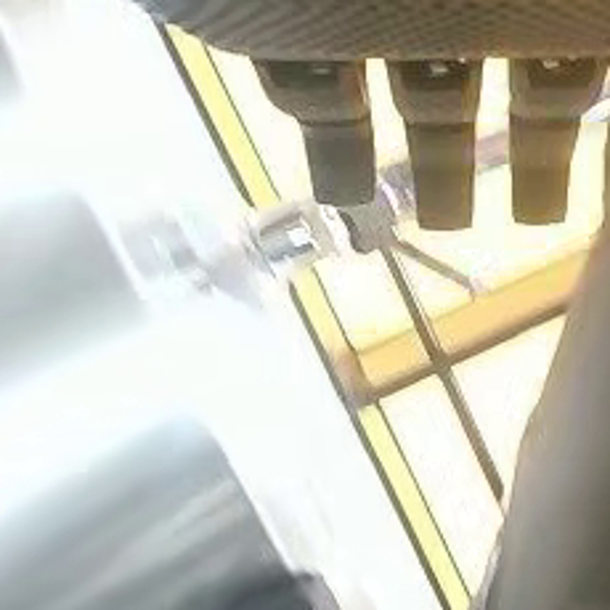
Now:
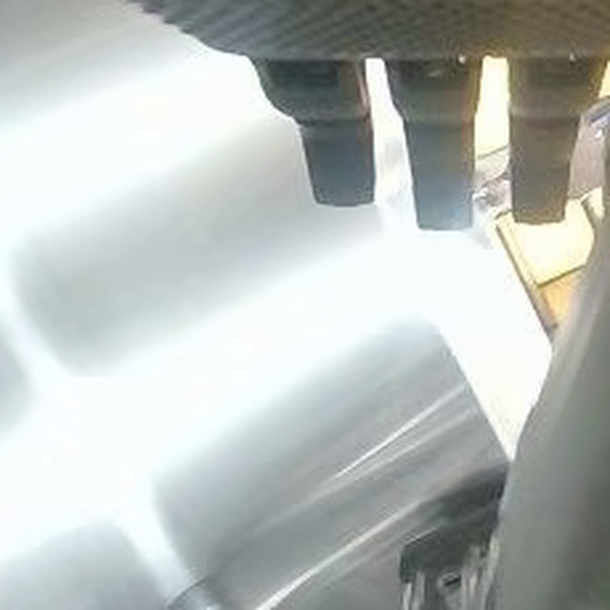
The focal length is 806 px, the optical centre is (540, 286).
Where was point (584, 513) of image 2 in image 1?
on the gripper
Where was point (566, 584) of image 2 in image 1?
on the gripper
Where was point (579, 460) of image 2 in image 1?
on the gripper
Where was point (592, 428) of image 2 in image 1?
on the gripper
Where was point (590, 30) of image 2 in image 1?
on the gripper
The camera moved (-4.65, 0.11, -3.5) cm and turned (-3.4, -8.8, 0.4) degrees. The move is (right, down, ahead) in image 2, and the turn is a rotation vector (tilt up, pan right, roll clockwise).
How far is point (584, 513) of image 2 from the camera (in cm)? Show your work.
Match in image 1: it moves with the camera, so can't triangulate
Estimated depth: about 6.7 cm
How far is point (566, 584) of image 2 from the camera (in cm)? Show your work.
Match in image 1: it moves with the camera, so can't triangulate
Estimated depth: about 7.0 cm
